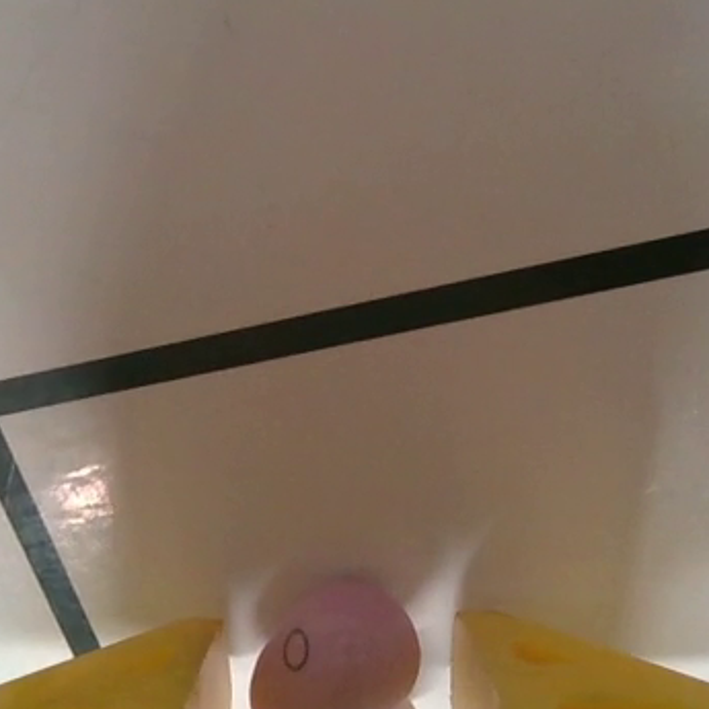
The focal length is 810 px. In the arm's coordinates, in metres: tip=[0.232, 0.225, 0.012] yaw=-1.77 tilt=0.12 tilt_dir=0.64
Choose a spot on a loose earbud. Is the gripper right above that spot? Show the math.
Loose earbud: pixel (327, 662)
Spot straight below the gripper: (340, 657)
Gap right in the picture ≈ 0.000 m
Gap up in the picture ≈ 0.007 m
Picture right, in the arm's axes = (cos(yaw), sin(yaw)) = (cos(-1.77), sin(-1.77)) = (-0.198, -0.980)
Picture up, in the arm's axes = (-sin(yaw), cos(yaw)) = (0.980, -0.198)
Move = gap right × picture right + gap up × picture up = 0.000 × (-0.198, -0.980) + 0.007 × (0.980, -0.198) = (0.007, -0.001) m
Target = tip + move = (0.232, 0.225) + (0.007, -0.001) = (0.239, 0.224) m
Distance to move = √(0.007² + (-0.001)²) = 0.007 m
Lined up (within 0.02 m)? 0.007 < 0.02, so yes
